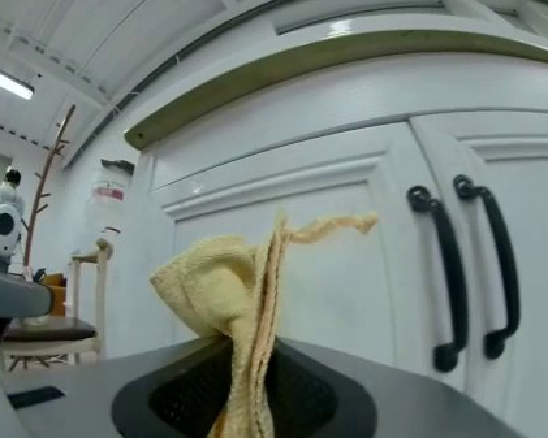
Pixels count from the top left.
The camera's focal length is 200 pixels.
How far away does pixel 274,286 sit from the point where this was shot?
3.7 inches
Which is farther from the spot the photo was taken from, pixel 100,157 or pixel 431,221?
Pixel 100,157
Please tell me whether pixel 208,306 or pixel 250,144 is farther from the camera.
Pixel 250,144
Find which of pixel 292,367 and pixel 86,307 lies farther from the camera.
Pixel 86,307
